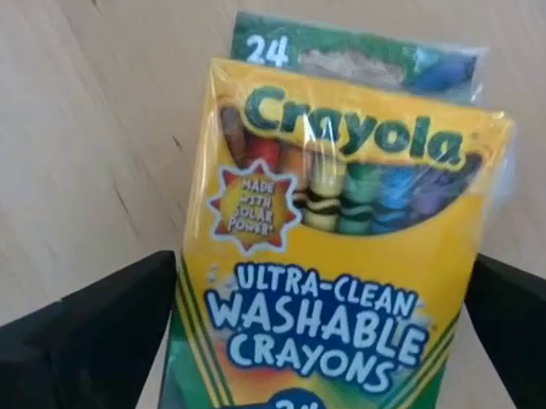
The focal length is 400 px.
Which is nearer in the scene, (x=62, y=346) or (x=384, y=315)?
(x=62, y=346)

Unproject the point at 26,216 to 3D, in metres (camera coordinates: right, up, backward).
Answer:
(-0.079, -0.004, -0.129)

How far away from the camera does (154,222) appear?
127 mm

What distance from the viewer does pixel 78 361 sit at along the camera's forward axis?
0.210 feet

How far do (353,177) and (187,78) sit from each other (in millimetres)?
65

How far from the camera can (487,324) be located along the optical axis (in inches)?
3.69

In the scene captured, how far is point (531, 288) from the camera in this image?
0.265 ft

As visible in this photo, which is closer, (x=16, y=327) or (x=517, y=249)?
(x=16, y=327)

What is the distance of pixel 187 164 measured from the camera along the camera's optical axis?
125mm

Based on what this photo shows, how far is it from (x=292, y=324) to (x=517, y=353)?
4.9cm

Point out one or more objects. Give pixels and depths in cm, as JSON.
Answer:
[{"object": "yellow-green crayon box", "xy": [335, 220], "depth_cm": 8.7}]

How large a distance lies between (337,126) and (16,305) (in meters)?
0.120

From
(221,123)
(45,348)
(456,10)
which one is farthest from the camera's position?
(456,10)

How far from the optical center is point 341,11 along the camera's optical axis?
4.66 inches

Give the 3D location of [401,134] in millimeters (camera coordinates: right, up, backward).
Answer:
(28, 15, -85)

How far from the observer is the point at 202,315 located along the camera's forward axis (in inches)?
3.58

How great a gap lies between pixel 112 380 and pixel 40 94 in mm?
93

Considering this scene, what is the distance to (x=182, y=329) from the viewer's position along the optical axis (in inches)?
3.63
